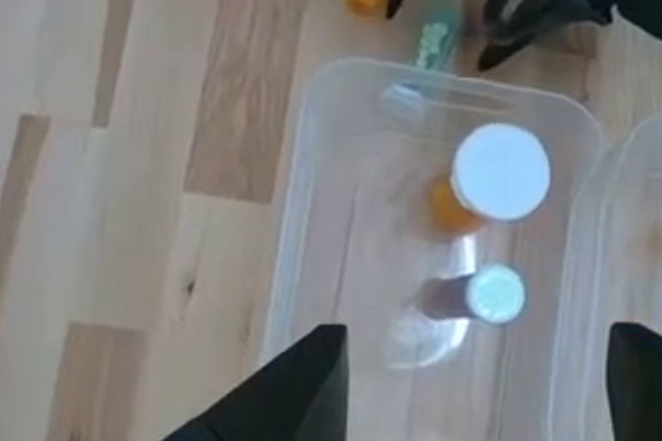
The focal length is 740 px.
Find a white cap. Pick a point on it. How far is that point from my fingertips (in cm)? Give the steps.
Where the fingertips would meet: pixel (459, 345), depth ≈ 10.9 cm
White cap: pixel (503, 165), depth ≈ 33.8 cm
Ahead = object depth - fingertip depth = 33.8 - 10.9 = 22.9 cm
Right of the fingertips ≈ 4.2 cm
Down from the fingertips ≈ -4.3 cm
Distance = √(ahead² + right² + down²) = √(22.9² + 4.2² + (-4.3)²) = 23.7 cm
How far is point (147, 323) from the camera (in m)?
0.373
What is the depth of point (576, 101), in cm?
42.5
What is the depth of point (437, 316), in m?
0.396
